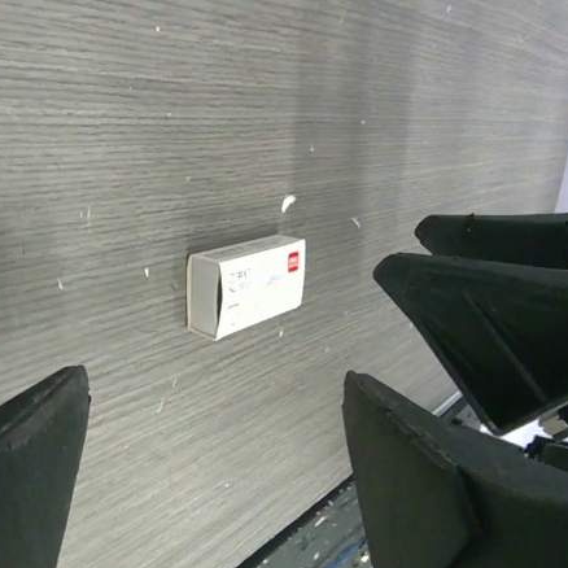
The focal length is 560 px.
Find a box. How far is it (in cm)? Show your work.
Pixel: (249, 285)
Edges: (237, 244), (255, 323)
Span in pixels = √((255 - 237)² + (323 - 244)²) = 81 px
True span ≈ 3.2 cm
Distance from the camera = focal length × true span / span in pixels = 560 × 3.2 / 81 = 22.1 cm
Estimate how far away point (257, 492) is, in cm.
29.4
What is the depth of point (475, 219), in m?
0.26
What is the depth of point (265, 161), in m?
0.23
